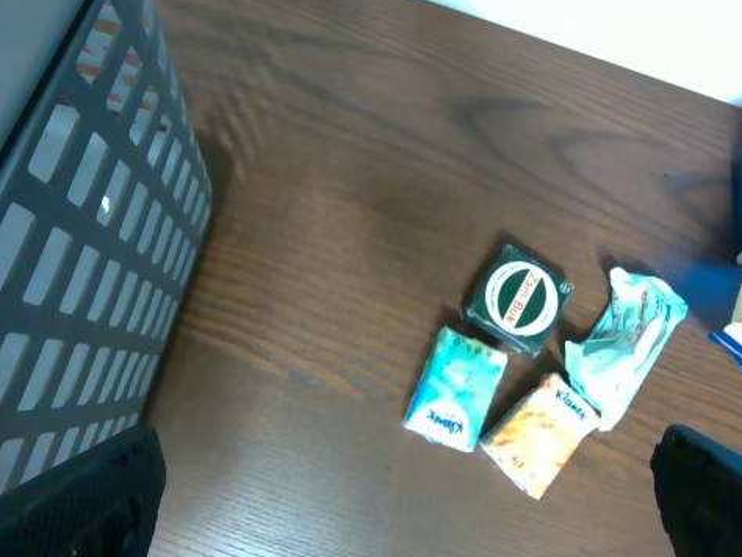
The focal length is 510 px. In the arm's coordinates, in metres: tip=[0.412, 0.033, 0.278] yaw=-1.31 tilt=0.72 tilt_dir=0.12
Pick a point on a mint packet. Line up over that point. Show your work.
Mint packet: at (465, 366)
Where the gripper would land: (352, 421)
Offset right in the picture ≈ 0.077 m
Offset up in the picture ≈ 0.039 m
Picture right, in the arm's axes = (cos(yaw), sin(yaw)) = (cos(-1.31), sin(-1.31)) = (0.258, -0.966)
Picture up, in the arm's axes = (-sin(yaw), cos(yaw)) = (0.966, 0.258)
Move = offset right × picture right + offset up × picture up = 0.077 × (0.258, -0.966) + 0.039 × (0.966, 0.258) = (0.058, -0.064) m
Target = tip + move = (0.412, 0.033) + (0.058, -0.064) = (0.470, -0.031) m
Length of the move = √(0.058² + (-0.064)²) = 0.086 m
Lined up to begin with (within 0.02 m)? 0.086 ≥ 0.02, so no
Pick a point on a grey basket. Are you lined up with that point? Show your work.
Grey basket: at (58, 191)
Where the gripper would land: (352, 421)
Offset right in the picture ≈ -0.104 m
Offset up in the picture ≈ 0.074 m
Picture right, in the arm's axes = (cos(yaw), sin(yaw)) = (cos(-1.31), sin(-1.31)) = (0.258, -0.966)
Picture up, in the arm's axes = (-sin(yaw), cos(yaw)) = (0.966, 0.258)
Move = offset right × picture right + offset up × picture up = -0.104 × (0.258, -0.966) + 0.074 × (0.966, 0.258) = (0.045, 0.120) m
Target = tip + move = (0.412, 0.033) + (0.045, 0.120) = (0.457, 0.153) m
Length of the move = √(0.045² + 0.120²) = 0.128 m
Lined up (within 0.02 m)? 0.128 ≥ 0.02, so no
